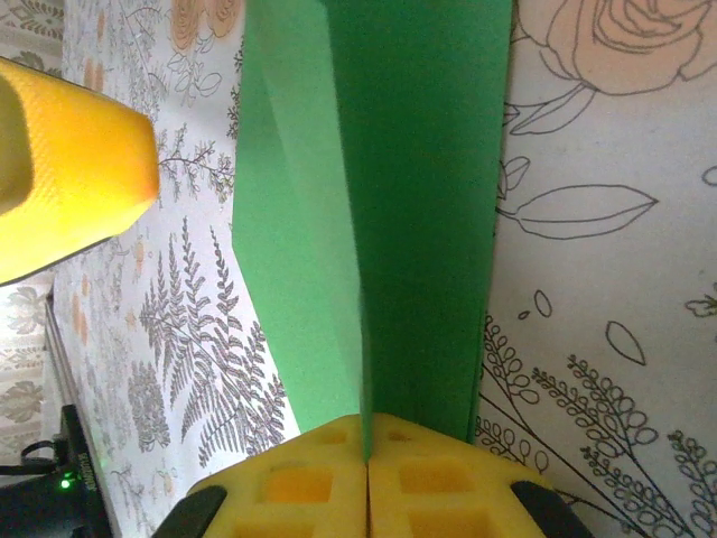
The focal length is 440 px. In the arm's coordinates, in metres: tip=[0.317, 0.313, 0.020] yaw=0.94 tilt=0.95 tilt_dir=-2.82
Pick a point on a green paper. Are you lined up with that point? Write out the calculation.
Green paper: pixel (370, 154)
Going straight down, the gripper lands at: (392, 427)
Gap right in the picture ≈ -0.002 m
Gap up in the picture ≈ 0.062 m
Picture right, in the arm's axes = (cos(yaw), sin(yaw)) = (cos(0.94), sin(0.94)) = (0.590, 0.808)
Picture up, in the arm's axes = (-sin(yaw), cos(yaw)) = (-0.808, 0.590)
Move = gap right × picture right + gap up × picture up = -0.002 × (0.590, 0.808) + 0.062 × (-0.808, 0.590) = (-0.051, 0.035) m
Goal = tip + move = (0.317, 0.313) + (-0.051, 0.035) = (0.266, 0.348) m
Distance to move = √((-0.051)² + 0.035²) = 0.062 m
Lined up (within 0.02 m)? 0.062 ≥ 0.02, so no
